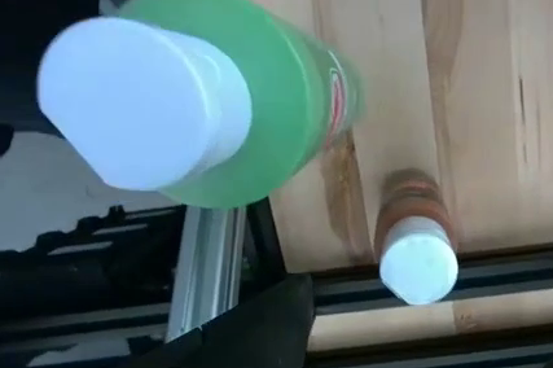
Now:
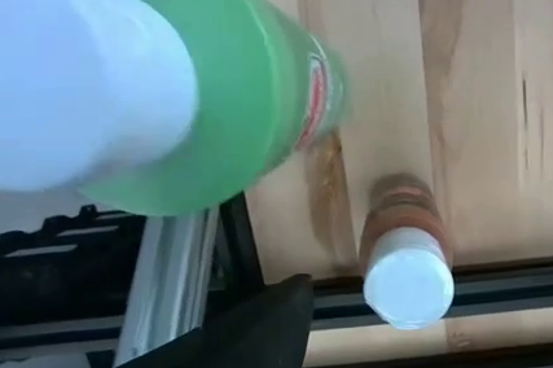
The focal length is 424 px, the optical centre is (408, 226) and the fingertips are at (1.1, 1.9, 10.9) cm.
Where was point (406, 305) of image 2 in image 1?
[415, 287]
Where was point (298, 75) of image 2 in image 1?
[323, 90]
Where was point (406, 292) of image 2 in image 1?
[414, 275]
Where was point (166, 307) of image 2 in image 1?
[207, 294]
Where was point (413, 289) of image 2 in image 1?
[421, 272]
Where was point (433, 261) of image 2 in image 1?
[440, 246]
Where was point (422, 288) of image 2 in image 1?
[429, 271]
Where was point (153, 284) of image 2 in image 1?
[193, 274]
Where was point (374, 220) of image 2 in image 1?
[387, 212]
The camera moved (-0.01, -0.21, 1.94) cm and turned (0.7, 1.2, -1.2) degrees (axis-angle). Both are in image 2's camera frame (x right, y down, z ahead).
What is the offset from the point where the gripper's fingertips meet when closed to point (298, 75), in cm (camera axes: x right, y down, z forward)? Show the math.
Same point in image 1: (323, 90)
Lens distortion: small
With the camera's turn undone = (323, 90) rotated by (-0.7, -1.2, 1.2) degrees = (317, 93)
Shift in x = 317 - 298 = 19 px
Pixels from centre = 317 - 408 = -91 px
Depth = (focal length * move right - pixels from centre * move ahead) / shift = (424 * (-0.01) - (-91) * 1.94) / 19 = (-4.24 - (-176.54)) / 19 = 172.3 / 19 = 9.1 cm
Right of the camera = (x - centre x) * depth / focal length = (298 - 408) * 9.1 / 424 = -2.4 cm
Down from the camera = (y - centre y) * depth / focal length = (75 - 226) * 9.1 / 424 = -3.2 cm
From the fingertips = (right, down, depth) - fingertips = (-2.4, -3.2, 9.1) - (1.1, 1.9, 10.9) = (-3.5, -5.1, -1.8) cm
Is that point where the fingertips would close? no
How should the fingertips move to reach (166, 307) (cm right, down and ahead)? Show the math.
Same point in image 1: (207, 294)
Lens distortion: small
With the camera's turn undone = (207, 294) rotated by (-0.7, -1.2, 1.2) degrees = (194, 296)
Shift in x = 194 - 166 = 28 px
Pixels from centre = 194 - 408 = -214 px
Depth = (focal length * move right - pixels from centre * move ahead) / shift = (424 * (-0.01) - (-214) * 1.94) / 28 = (-4.24 - (-415.16)) / 28 = 410.92 / 28 = 14.7 cm
Right of the camera = (x - centre x) * depth / focal length = (166 - 408) * 14.7 / 424 = -8.4 cm
Down from the camera = (y - centre y) * depth / focal length = (307 - 226) * 14.7 / 424 = 2.8 cm
From the fingertips = (right, down, depth) - fingertips = (-8.4, 2.8, 14.7) - (1.1, 1.9, 10.9) = (-9.5, 0.9, 3.8) cm
Is that point where the fingertips would close? no
